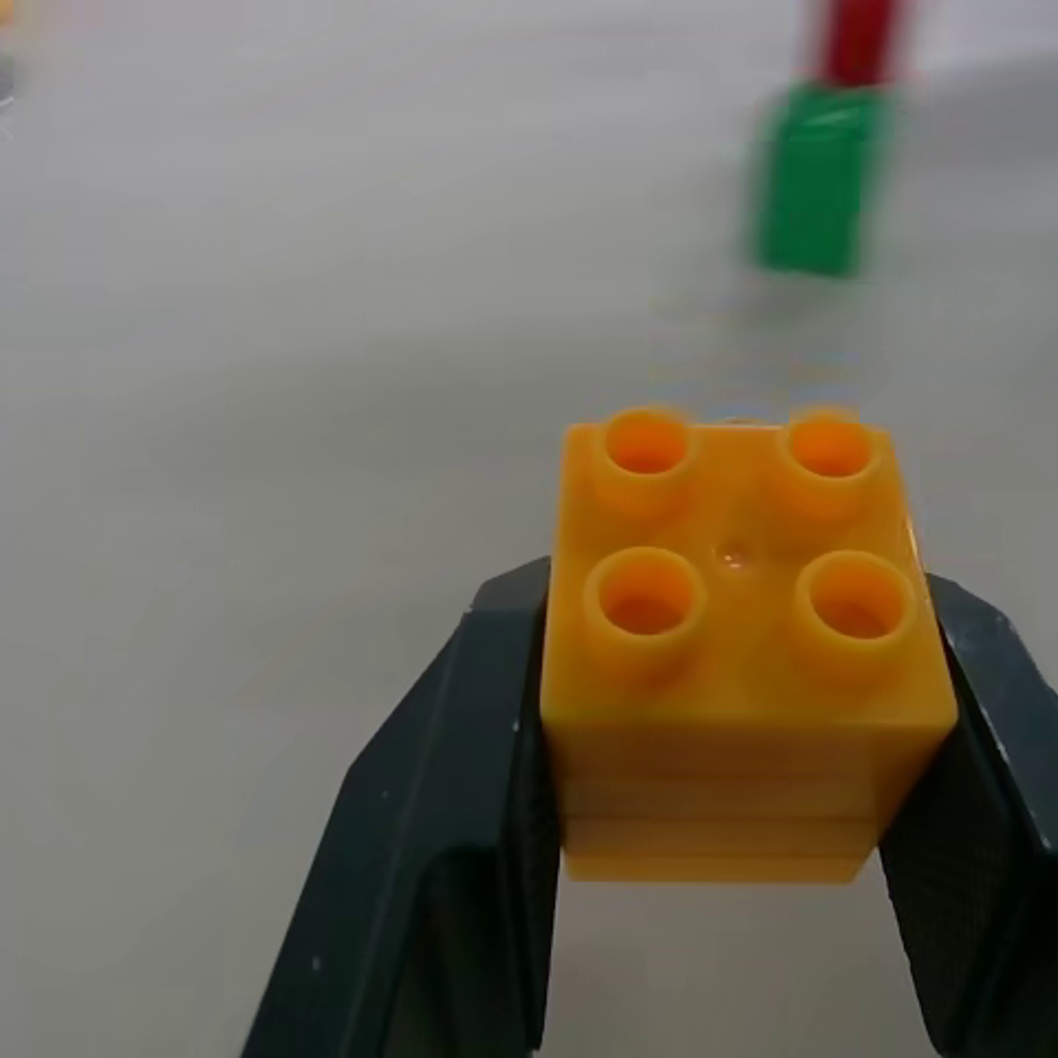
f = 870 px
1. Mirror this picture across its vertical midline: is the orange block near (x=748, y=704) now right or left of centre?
left
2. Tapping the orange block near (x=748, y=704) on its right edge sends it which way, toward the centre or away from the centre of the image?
toward the centre
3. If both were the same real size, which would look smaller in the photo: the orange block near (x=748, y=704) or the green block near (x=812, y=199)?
the green block
